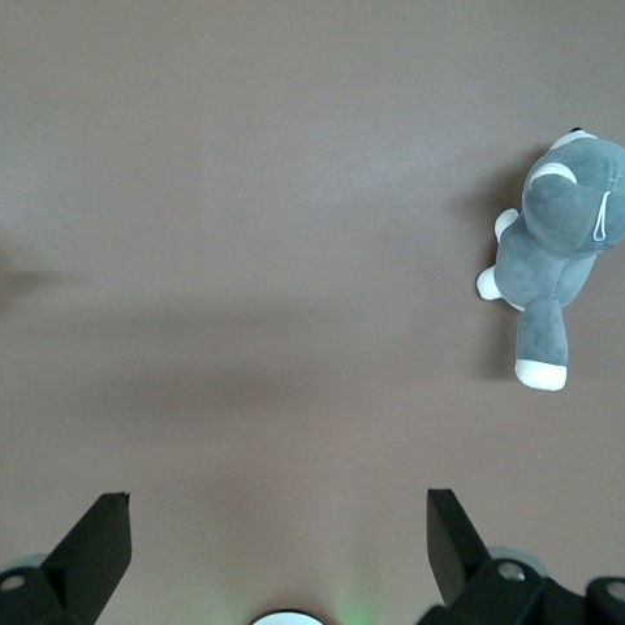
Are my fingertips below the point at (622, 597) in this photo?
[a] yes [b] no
b
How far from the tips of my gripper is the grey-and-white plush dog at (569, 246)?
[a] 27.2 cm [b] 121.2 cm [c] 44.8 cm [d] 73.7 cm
c
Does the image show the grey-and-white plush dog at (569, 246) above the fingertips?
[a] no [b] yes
b
